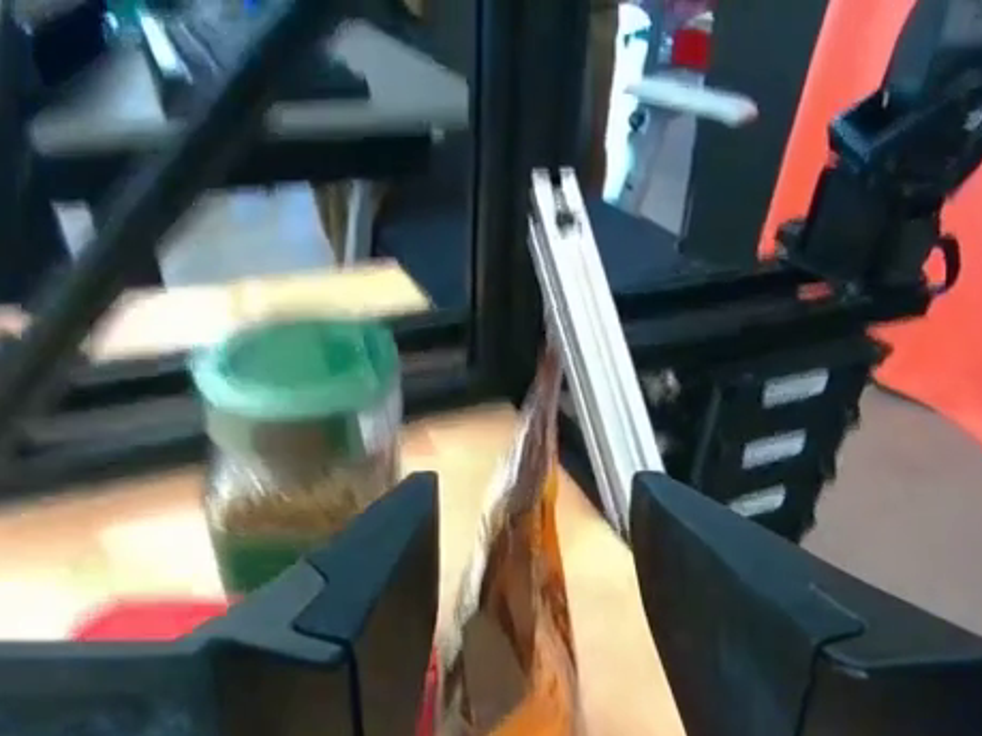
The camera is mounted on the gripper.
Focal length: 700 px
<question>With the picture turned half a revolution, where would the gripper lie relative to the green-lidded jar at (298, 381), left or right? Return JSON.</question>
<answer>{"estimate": "left"}</answer>
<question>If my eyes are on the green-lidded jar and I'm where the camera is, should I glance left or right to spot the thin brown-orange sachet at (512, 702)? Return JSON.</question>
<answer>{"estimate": "right"}</answer>
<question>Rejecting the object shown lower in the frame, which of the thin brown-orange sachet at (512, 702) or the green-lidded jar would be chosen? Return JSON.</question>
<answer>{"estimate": "the green-lidded jar"}</answer>
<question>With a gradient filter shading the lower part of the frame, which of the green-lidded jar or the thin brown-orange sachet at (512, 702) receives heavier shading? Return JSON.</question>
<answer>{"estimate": "the thin brown-orange sachet"}</answer>
